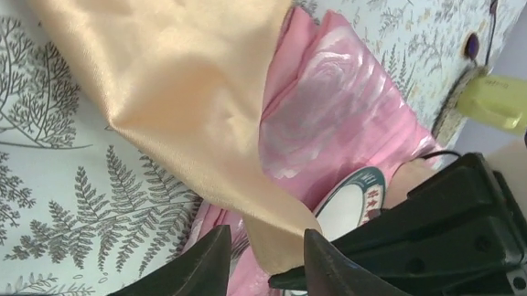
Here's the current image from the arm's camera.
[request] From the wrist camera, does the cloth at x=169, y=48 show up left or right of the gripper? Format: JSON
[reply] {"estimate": "left"}
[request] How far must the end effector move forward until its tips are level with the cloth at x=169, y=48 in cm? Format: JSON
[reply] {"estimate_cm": 9.1}
